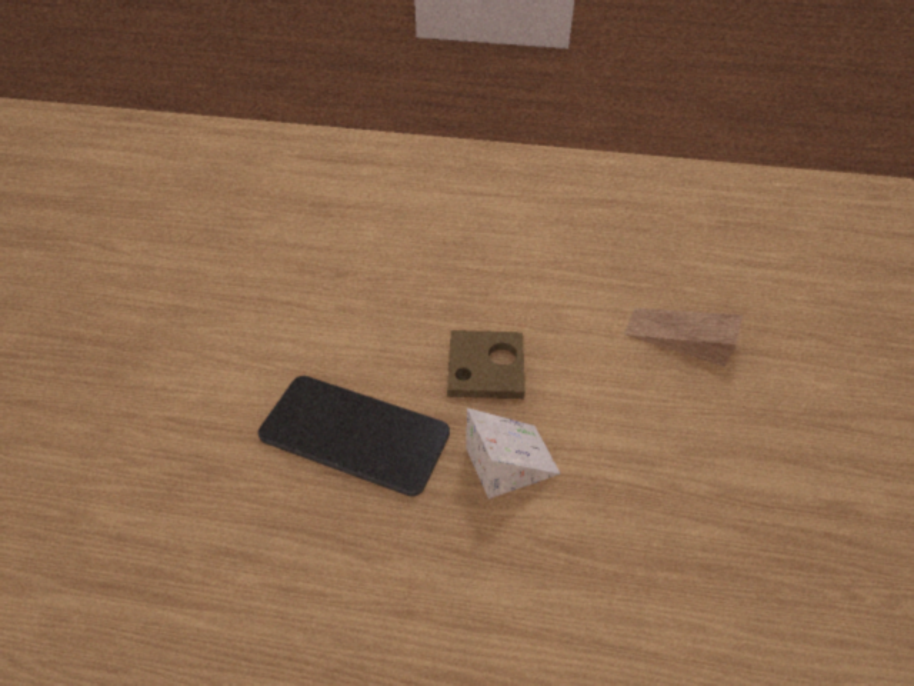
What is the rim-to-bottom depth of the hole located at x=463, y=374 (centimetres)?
0.9
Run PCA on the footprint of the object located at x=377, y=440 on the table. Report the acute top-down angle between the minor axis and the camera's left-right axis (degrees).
68
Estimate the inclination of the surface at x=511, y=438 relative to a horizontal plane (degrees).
43
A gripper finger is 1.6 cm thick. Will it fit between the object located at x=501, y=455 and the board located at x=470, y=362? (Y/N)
Y
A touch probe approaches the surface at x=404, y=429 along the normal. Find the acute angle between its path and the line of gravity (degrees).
0
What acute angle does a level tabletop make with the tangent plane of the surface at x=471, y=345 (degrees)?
0
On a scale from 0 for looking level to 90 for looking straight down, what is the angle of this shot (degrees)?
49
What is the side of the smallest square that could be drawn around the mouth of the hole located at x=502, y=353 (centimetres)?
2.8
